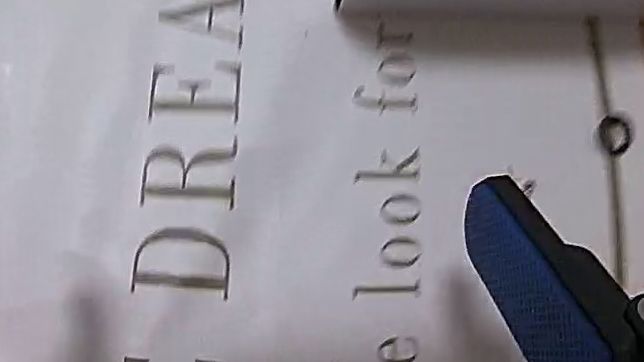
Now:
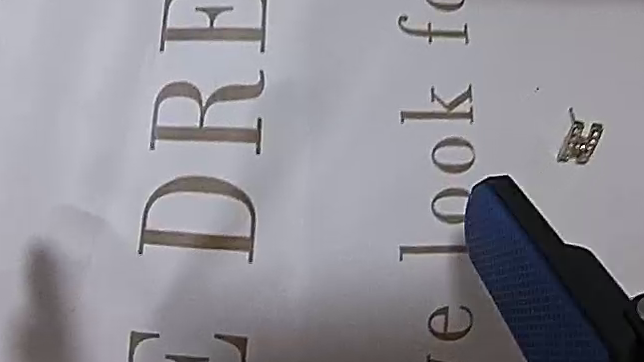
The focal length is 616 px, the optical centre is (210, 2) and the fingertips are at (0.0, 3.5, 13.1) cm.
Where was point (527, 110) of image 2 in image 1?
[469, 169]
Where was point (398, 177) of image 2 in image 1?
[352, 228]
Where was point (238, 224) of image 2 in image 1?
[215, 267]
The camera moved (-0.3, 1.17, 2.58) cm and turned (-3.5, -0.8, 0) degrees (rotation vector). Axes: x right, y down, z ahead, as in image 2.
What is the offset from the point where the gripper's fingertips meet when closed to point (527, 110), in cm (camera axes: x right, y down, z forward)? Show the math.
Same point in image 1: (469, 169)
Lens distortion: too large to triangulate
Estimated depth ≈ 14.2 cm
Right of the camera ≈ 8.2 cm
Down from the camera ≈ 2.8 cm
Offset = (right, down, depth) − fingertips = (8.2, 2.8, 14.2) − (0.0, 3.5, 13.1) = (8.2, -0.7, 1.1) cm
Between the fingers? no
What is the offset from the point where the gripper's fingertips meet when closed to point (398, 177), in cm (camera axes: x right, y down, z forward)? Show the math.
Same point in image 1: (352, 228)
Lens distortion: noticeable, but triangulation still works here
Without the rotation = (352, 228) rotated by (3.5, 0.8, 0) degrees = (358, 187)
Disparity in x = 358 − 398 = -40 px
Pixels from centre = 358 − 210 = 148 px
Depth = (focal length × move right − pixels from centre × move ahead) / disparity = (616 × (-0.3) − 148 × 2.58) / (-40) = (-184.8 − 381.84) / (-40) = -566.64 / (-40) = 14.2 cm
Right of the camera ≈ 4.6 cm
Down from the camera ≈ 4.3 cm
Offset = (right, down, depth) − fingertips = (4.6, 4.3, 14.2) − (0.0, 3.5, 13.1) = (4.6, 0.8, 1.1) cm
Between the fingers? maybe
